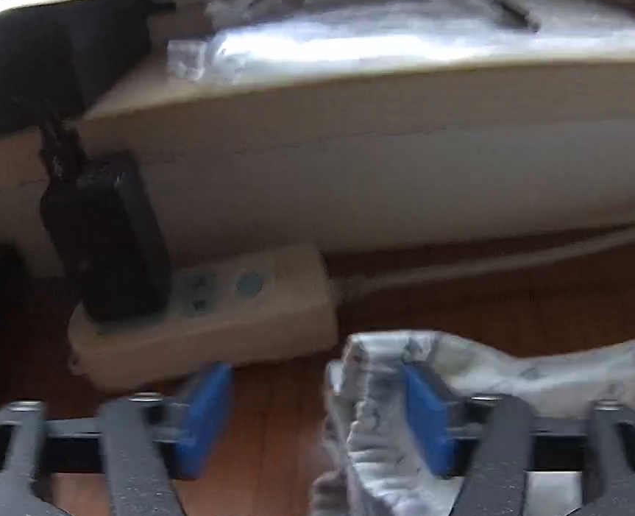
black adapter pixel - (107,245)
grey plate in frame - No
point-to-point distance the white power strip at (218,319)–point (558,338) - 6.3 inches
